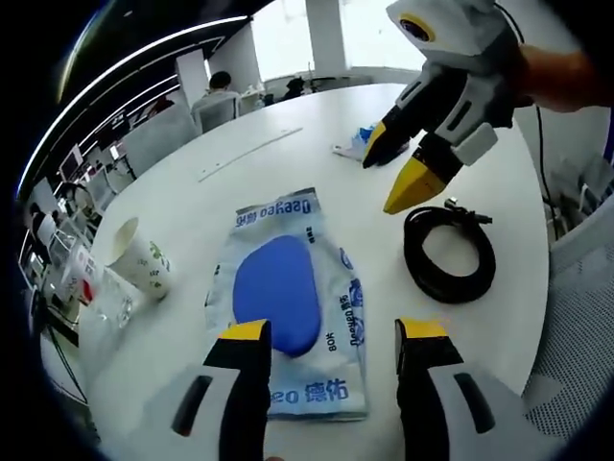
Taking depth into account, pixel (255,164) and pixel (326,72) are 113.6 inches apart.
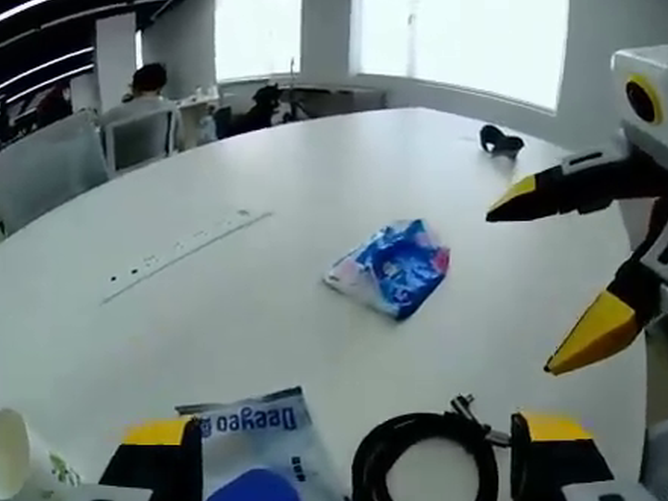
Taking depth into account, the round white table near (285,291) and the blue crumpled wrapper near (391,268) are 4.6 inches apart.
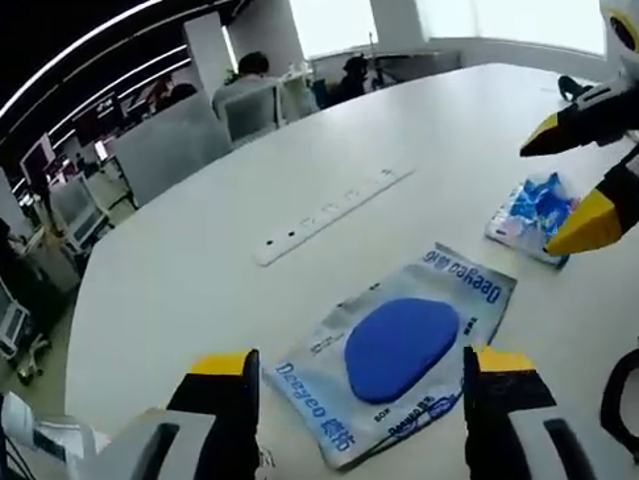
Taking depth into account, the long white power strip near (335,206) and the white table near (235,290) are 7.6 inches apart.
